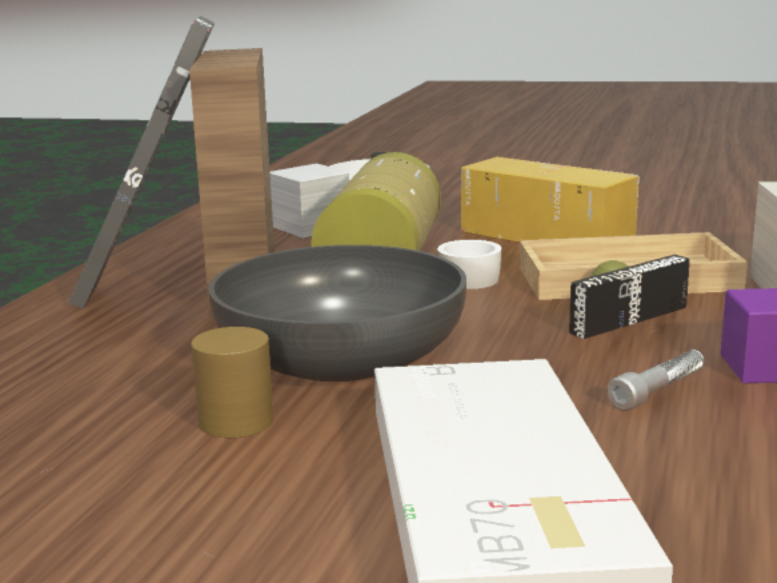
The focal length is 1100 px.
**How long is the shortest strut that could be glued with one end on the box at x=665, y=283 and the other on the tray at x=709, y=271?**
About 1.7 cm

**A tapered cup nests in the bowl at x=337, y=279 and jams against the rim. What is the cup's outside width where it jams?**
About 12.3 cm

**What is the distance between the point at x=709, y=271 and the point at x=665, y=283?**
About 5.1 cm

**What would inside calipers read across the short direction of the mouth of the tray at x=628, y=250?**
About 5.6 cm

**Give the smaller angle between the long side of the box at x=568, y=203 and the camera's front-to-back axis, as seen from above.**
About 49°

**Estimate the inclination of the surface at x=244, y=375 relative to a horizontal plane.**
About 90°

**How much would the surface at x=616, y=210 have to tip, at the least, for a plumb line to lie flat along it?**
About 0°

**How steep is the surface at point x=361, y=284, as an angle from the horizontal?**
About 59°

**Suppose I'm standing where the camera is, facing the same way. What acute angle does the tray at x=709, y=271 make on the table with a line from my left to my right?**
About 4°

